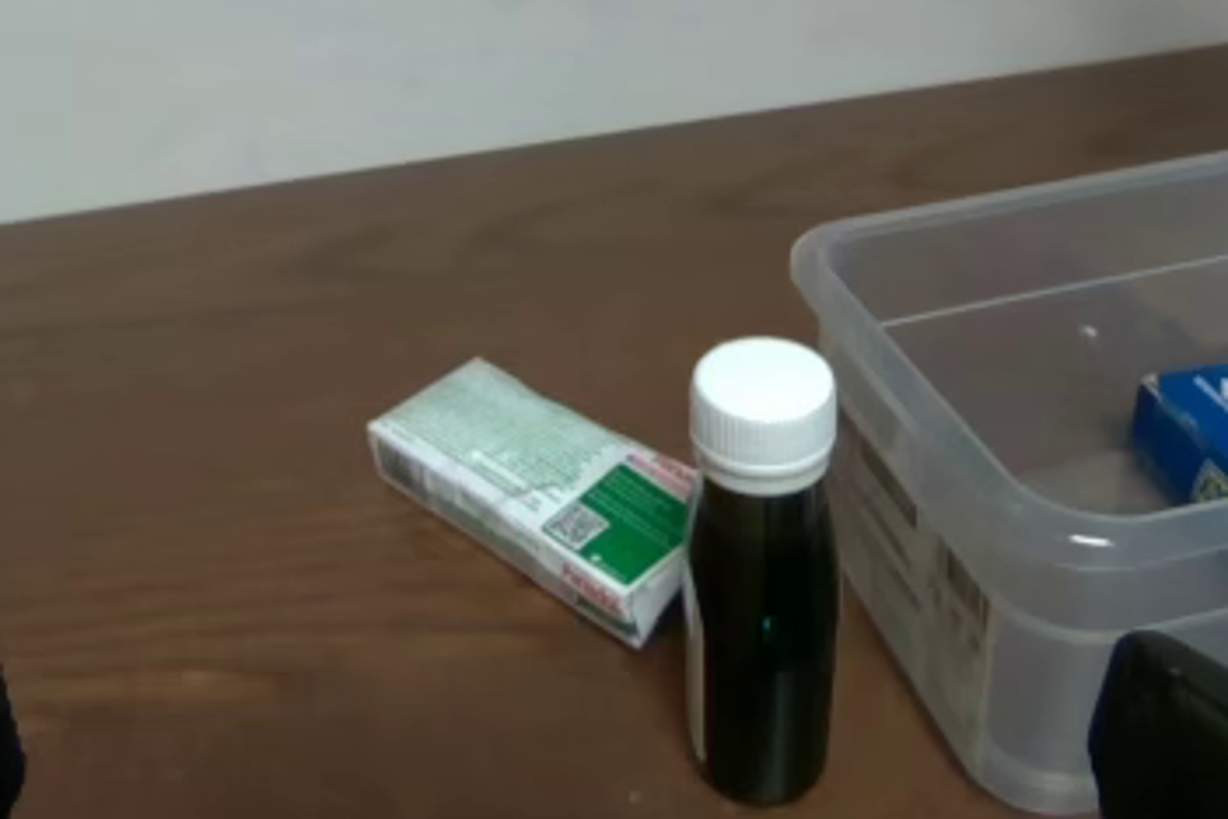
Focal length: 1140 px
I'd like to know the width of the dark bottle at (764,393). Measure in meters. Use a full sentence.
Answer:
The dark bottle at (764,393) has a width of 0.032 meters.
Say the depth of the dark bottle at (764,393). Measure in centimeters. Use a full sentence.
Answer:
Along the camera's viewing axis, the dark bottle at (764,393) is 22.8 centimeters out.
